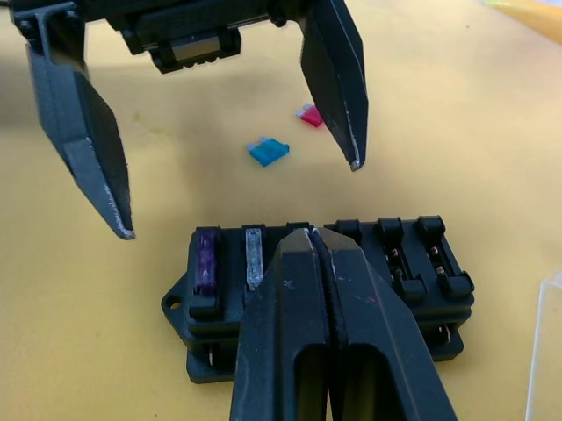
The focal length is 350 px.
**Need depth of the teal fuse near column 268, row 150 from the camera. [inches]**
About 7.6 in from the camera.

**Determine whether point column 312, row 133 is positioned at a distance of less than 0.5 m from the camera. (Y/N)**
Y

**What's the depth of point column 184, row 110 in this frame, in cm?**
It's roughly 21.2 cm from the lens.

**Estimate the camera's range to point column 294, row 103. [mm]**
Close to 228 mm.

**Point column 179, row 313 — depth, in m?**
It's 0.122 m away.

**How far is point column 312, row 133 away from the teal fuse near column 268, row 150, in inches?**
Around 1.3 in, point to point.

